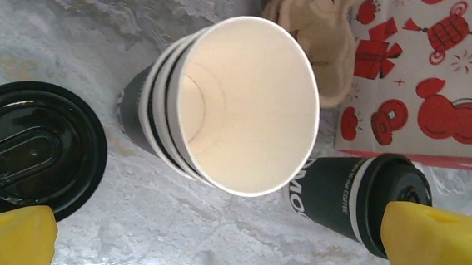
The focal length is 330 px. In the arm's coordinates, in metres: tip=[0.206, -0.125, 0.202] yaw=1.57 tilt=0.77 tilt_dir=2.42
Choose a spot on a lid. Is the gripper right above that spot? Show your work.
Lid: at (26, 143)
Where the gripper would land: (96, 171)
Offset right in the picture ≈ -0.042 m
Offset up in the picture ≈ 0.019 m
Picture right, in the arm's axes = (cos(yaw), sin(yaw)) = (cos(1.57), sin(1.57)) = (0.001, 1.000)
Picture up, in the arm's axes = (-sin(yaw), cos(yaw)) = (-1.000, 0.001)
Move = offset right × picture right + offset up × picture up = -0.042 × (0.001, 1.000) + 0.019 × (-1.000, 0.001) = (-0.019, -0.042) m
Goal = tip + move = (0.206, -0.125) + (-0.019, -0.042) = (0.187, -0.167) m
Distance to move = √((-0.019)² + (-0.042)²) = 0.046 m
Lined up (within 0.02 m)? 0.046 ≥ 0.02, so no
